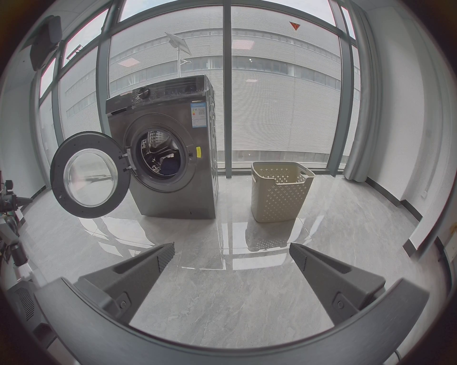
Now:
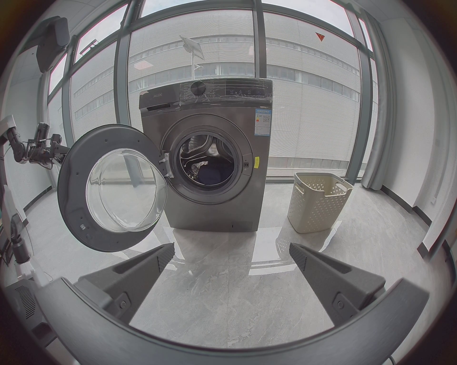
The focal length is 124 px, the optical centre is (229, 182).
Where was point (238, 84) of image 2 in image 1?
[175, 84]
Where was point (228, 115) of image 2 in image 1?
[169, 112]
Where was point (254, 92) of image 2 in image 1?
[187, 89]
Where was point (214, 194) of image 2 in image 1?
[169, 182]
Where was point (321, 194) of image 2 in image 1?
[272, 182]
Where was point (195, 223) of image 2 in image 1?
[159, 210]
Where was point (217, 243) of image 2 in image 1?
[178, 228]
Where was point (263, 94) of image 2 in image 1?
[195, 90]
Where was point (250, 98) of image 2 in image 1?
[185, 95]
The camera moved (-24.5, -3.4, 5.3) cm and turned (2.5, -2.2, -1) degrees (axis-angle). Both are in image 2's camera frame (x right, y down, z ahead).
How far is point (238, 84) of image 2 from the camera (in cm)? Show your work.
In image 1: (175, 84)
Lens distortion: too large to triangulate
Depth by eye ~ 39.8 cm
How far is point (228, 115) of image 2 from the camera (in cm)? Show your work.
In image 1: (169, 112)
Lens distortion: too large to triangulate
Depth by eye ~ 45.7 cm
